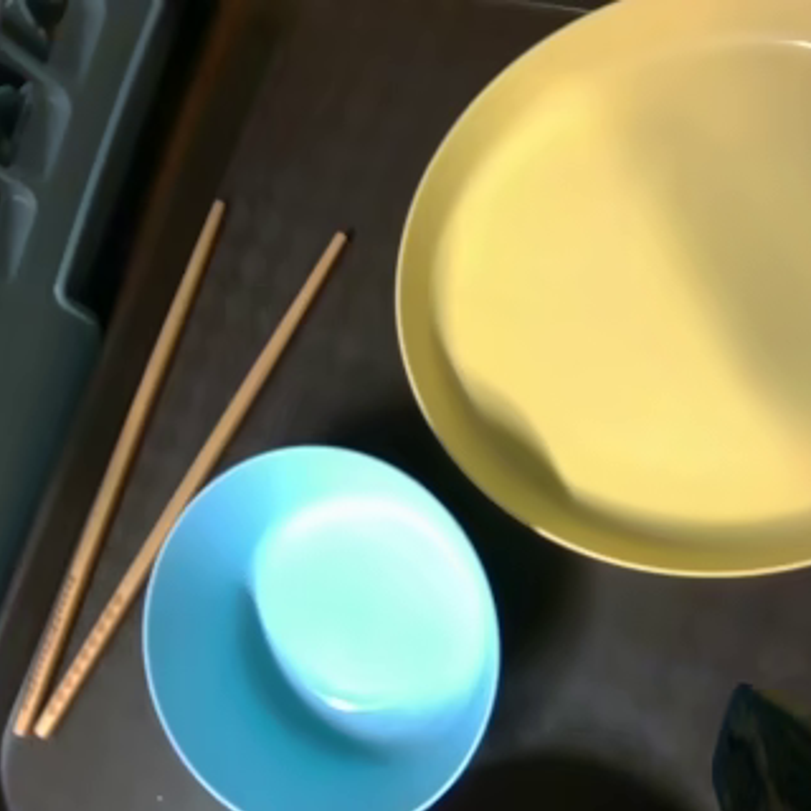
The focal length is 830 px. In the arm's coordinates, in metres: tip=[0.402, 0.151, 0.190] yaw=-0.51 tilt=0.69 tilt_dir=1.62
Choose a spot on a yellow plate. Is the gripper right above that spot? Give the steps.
Yellow plate: pixel (748, 262)
Where the gripper would land: (541, 637)
Gap right in the picture ≈ 0.068 m
Gap up in the picture ≈ 0.117 m
Picture right, in the arm's axes = (cos(yaw), sin(yaw)) = (cos(-0.51), sin(-0.51)) = (0.873, -0.488)
Picture up, in the arm's axes = (-sin(yaw), cos(yaw)) = (0.488, 0.873)
Move = gap right × picture right + gap up × picture up = 0.068 × (0.873, -0.488) + 0.117 × (0.488, 0.873) = (0.116, 0.069) m
Target = tip + move = (0.402, 0.151) + (0.116, 0.069) = (0.518, 0.220) m
Length of the move = √(0.116² + 0.069²) = 0.135 m
Lined up (within 0.02 m)? 0.135 ≥ 0.02, so no
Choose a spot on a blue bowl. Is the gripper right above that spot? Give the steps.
Blue bowl: pixel (320, 622)
Where the gripper would land: (541, 637)
Gap right in the picture ≈ -0.078 m
Gap up in the picture ≈ 0.002 m
Picture right, in the arm's axes = (cos(yaw), sin(yaw)) = (cos(-0.51), sin(-0.51)) = (0.873, -0.488)
Picture up, in the arm's axes = (-sin(yaw), cos(yaw)) = (0.488, 0.873)
Move = gap right × picture right + gap up × picture up = -0.078 × (0.873, -0.488) + 0.002 × (0.488, 0.873) = (-0.067, 0.040) m
Target = tip + move = (0.402, 0.151) + (-0.067, 0.040) = (0.335, 0.191) m
Length of the move = √((-0.067)² + 0.040²) = 0.078 m
Lined up (within 0.02 m)? 0.078 ≥ 0.02, so no
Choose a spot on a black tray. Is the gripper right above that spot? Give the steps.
Black tray: pixel (343, 77)
Where the gripper would land: (541, 637)
Gap right in the picture ≈ -0.067 m
Gap up in the picture ≈ 0.214 m
Picture right, in the arm's axes = (cos(yaw), sin(yaw)) = (cos(-0.51), sin(-0.51)) = (0.873, -0.488)
Picture up, in the arm's axes = (-sin(yaw), cos(yaw)) = (0.488, 0.873)
Move = gap right × picture right + gap up × picture up = -0.067 × (0.873, -0.488) + 0.214 × (0.488, 0.873) = (0.046, 0.220) m
Target = tip + move = (0.402, 0.151) + (0.046, 0.220) = (0.448, 0.371) m
Length of the move = √(0.046² + 0.220²) = 0.225 m
Lined up (within 0.02 m)? 0.225 ≥ 0.02, so no
